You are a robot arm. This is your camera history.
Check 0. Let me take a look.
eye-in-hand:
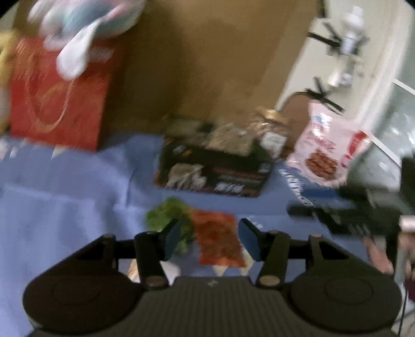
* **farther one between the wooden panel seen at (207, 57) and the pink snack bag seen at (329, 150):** The pink snack bag
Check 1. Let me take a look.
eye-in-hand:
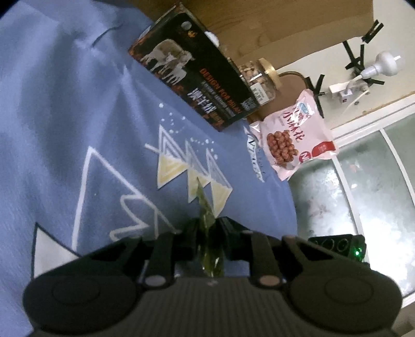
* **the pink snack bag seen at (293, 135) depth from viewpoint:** 52.0 cm
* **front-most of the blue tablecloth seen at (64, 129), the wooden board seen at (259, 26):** The blue tablecloth
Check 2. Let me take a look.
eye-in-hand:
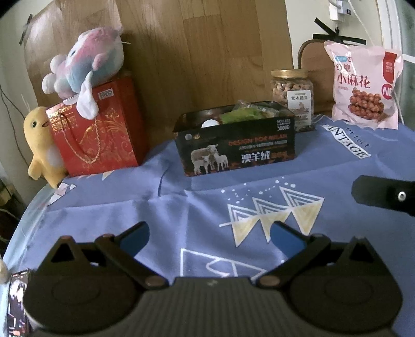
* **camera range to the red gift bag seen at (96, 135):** 35.1 cm
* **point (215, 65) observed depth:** 41.0 cm
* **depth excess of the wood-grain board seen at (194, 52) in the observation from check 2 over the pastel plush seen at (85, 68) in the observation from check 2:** 13.0 cm
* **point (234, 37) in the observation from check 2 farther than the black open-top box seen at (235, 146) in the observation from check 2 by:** 6.0 cm
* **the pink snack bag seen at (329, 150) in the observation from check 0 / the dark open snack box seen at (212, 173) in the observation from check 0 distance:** 39.9 cm
